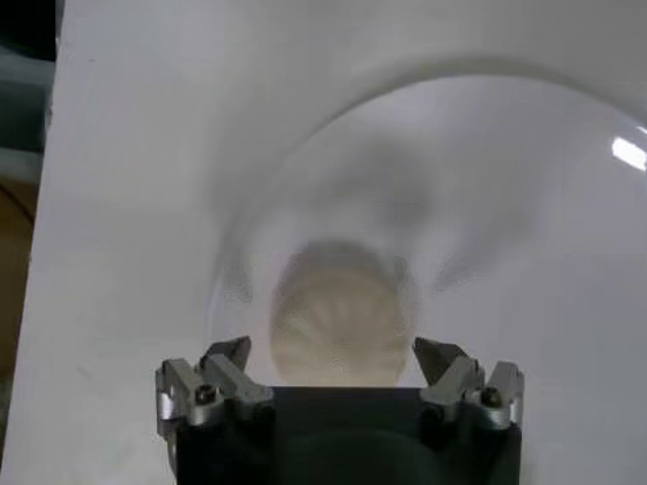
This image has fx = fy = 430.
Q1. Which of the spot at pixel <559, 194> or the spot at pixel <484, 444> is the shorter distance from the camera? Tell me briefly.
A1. Should be the spot at pixel <484, 444>.

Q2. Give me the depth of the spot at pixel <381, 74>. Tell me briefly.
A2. The camera is 26.6cm from the spot at pixel <381, 74>.

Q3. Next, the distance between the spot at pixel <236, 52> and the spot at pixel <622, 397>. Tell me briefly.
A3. They're about 32.0cm apart.

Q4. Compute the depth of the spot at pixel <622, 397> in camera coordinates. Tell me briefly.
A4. It's roughly 26.8cm from the lens.

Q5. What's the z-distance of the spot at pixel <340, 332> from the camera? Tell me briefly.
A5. It's about 25.1cm away.

